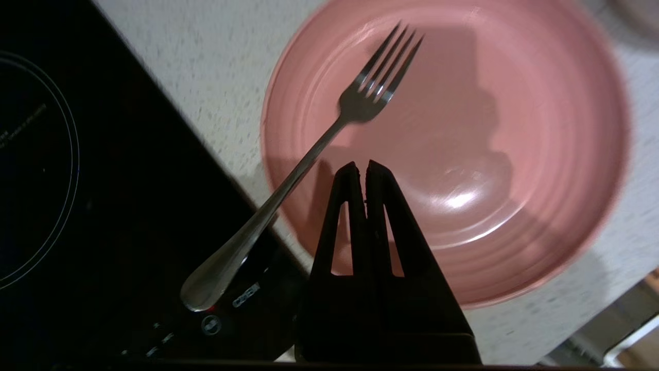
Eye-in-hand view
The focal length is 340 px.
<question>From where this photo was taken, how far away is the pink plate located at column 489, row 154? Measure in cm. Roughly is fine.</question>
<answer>The pink plate located at column 489, row 154 is at a depth of 19 cm.</answer>
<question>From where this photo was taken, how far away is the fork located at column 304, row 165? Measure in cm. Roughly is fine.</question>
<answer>The fork located at column 304, row 165 is at a depth of 20 cm.</answer>
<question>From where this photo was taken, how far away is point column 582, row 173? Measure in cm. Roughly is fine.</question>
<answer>Point column 582, row 173 is at a depth of 18 cm.</answer>
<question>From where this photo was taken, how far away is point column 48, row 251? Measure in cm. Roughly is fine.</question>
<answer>Point column 48, row 251 is at a depth of 23 cm.</answer>
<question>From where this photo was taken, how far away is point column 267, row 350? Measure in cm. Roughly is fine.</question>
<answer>Point column 267, row 350 is at a depth of 21 cm.</answer>
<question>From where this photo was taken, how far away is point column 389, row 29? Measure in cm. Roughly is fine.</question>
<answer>Point column 389, row 29 is at a depth of 20 cm.</answer>
